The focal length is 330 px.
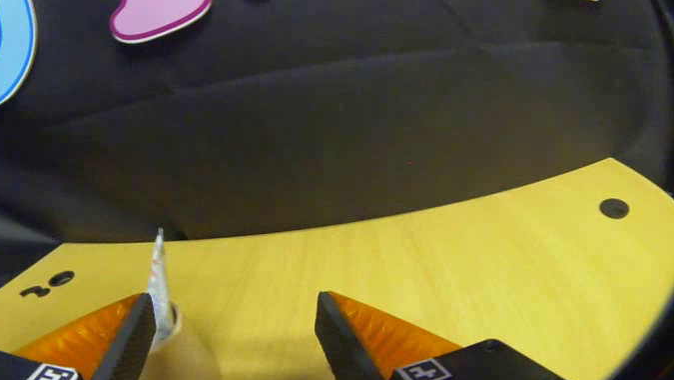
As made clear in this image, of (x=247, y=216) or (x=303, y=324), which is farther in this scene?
(x=247, y=216)

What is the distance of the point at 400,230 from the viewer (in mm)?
426

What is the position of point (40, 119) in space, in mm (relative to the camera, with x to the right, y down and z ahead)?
(-391, -104, 285)

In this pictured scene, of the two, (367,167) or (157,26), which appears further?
(367,167)

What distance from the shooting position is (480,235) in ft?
1.233

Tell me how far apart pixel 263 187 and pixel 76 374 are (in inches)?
13.99

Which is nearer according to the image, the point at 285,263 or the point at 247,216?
the point at 285,263

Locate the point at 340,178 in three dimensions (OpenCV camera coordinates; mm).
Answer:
(5, -16, 403)

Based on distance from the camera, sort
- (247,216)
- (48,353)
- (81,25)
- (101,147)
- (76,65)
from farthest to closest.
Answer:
(247,216), (101,147), (76,65), (81,25), (48,353)

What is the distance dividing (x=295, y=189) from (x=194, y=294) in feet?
0.641

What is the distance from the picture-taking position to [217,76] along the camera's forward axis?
0.300 metres

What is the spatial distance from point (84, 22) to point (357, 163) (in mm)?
377

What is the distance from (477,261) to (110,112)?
0.475 meters

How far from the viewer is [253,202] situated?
0.419 meters

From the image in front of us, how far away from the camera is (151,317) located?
125mm

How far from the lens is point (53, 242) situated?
44.4 centimetres

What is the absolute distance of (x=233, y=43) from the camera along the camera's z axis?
0.280m

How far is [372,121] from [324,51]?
0.103m

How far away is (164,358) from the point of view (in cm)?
16.0

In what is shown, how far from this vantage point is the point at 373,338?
0.113 meters

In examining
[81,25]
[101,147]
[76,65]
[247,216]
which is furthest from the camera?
[247,216]

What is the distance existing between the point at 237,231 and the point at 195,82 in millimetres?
254

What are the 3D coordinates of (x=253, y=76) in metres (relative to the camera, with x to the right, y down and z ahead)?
(-0.082, -0.133, 0.306)
